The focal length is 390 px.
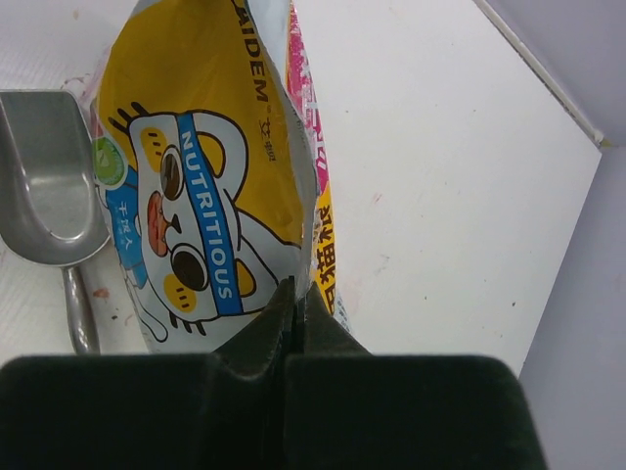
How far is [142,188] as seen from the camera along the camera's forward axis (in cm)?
20.8

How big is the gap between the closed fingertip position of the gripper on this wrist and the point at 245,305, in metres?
0.043

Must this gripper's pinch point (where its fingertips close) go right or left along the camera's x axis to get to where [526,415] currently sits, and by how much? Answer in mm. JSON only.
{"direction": "right", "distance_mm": 24}

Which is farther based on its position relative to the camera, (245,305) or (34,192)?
(34,192)

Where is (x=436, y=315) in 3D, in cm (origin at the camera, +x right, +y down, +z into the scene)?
(17.1, 11.1, 54.0)

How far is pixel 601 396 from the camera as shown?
1.860 feet

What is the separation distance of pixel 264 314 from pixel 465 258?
50.7 cm

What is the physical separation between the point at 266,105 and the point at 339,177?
1.055 feet

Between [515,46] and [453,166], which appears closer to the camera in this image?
[453,166]

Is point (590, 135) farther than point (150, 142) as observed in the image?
Yes

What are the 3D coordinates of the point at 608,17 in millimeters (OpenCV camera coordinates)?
(388, -290, 503)

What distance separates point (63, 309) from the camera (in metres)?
0.339

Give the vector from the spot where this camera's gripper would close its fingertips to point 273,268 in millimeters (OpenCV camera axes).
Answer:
(-12, -6, 16)

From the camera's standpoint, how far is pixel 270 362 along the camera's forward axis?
0.239ft

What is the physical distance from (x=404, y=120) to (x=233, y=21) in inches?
15.58

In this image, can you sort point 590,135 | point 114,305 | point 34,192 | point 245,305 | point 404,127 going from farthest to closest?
point 590,135, point 404,127, point 114,305, point 34,192, point 245,305

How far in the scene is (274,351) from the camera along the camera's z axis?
82 mm

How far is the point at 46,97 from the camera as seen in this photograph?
0.978 ft

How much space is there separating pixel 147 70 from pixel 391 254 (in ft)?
1.270

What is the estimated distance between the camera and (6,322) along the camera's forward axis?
32.2 centimetres

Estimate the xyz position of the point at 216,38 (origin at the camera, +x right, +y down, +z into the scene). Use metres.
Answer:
(-0.036, -0.072, 0.139)

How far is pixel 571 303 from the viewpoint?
650 millimetres

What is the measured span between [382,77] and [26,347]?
1.533 feet

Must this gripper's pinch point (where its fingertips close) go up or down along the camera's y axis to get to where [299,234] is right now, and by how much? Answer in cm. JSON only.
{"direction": "up", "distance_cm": 2.1}

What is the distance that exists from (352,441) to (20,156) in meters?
0.372

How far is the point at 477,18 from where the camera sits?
0.539m

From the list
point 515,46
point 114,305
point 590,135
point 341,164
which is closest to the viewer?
point 114,305
